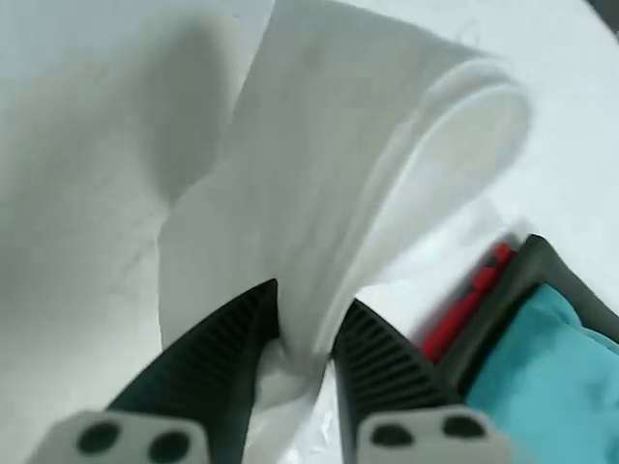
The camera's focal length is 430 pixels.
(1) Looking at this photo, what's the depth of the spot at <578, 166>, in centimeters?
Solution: approx. 29.2 centimeters
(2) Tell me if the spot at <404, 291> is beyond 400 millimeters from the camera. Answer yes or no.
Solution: no
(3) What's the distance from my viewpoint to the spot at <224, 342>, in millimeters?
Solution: approx. 103 millimeters
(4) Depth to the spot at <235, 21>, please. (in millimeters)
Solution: approx. 244 millimeters
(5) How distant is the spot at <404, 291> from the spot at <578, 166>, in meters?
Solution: approx. 0.144 meters
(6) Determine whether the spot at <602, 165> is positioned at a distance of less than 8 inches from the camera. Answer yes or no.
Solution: no
